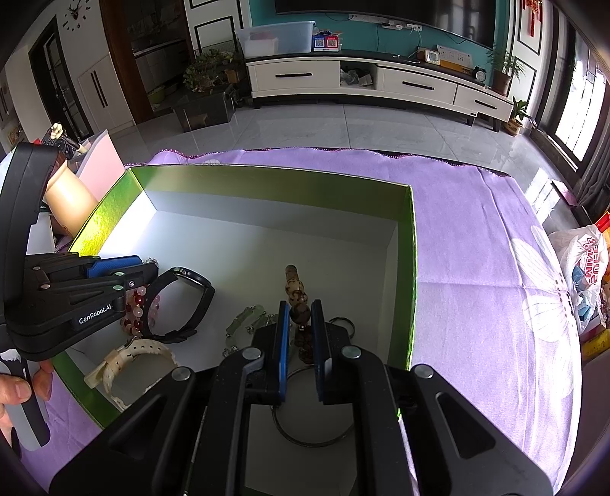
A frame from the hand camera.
I want to know how far the purple cloth at pixel <477, 248> is from the white watch at pixel <134, 354>. [cm] Tell me briefly.
Best guess: 32.7 cm.

Depth-wise, pixel <153, 102> or pixel <278, 383>: which comes first? Tell me briefly.
Going with pixel <278, 383>.

between the purple cloth at pixel <477, 248> and the white watch at pixel <134, 354> which is further from camera
Tell me briefly.
The purple cloth is farther.

